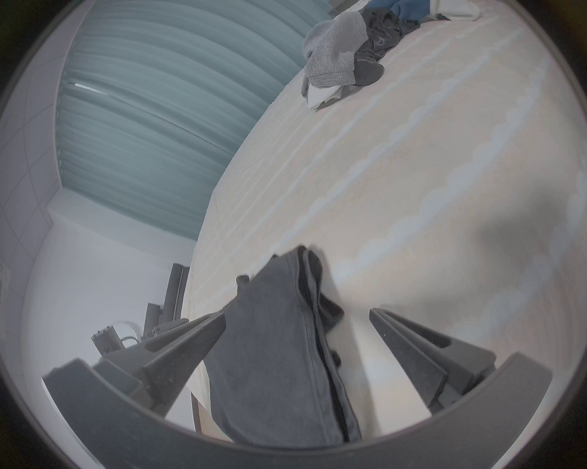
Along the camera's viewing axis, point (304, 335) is 11 cm out.
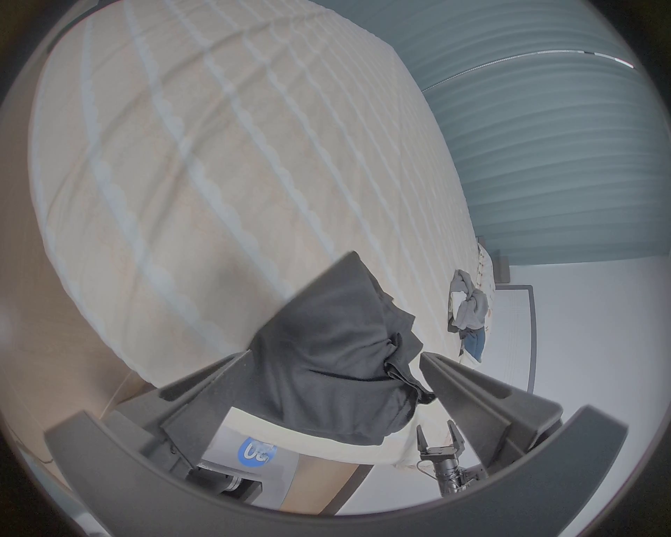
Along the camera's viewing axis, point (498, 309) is 110 cm out.
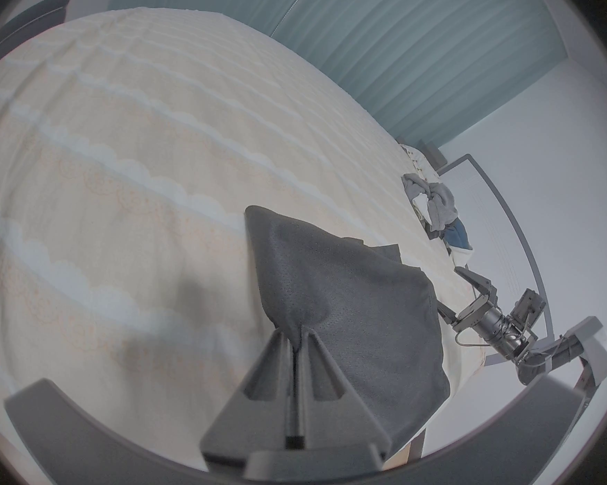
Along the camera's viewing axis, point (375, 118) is 127 cm out.
